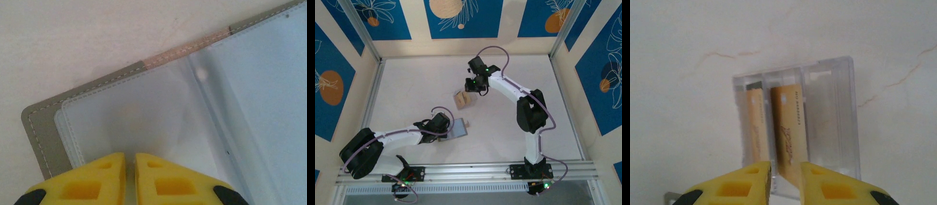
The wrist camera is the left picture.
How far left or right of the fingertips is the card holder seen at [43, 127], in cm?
left: 3.8 cm

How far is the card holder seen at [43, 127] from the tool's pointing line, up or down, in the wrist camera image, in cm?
up: 1.0 cm

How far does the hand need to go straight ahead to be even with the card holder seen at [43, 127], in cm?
1.1 cm

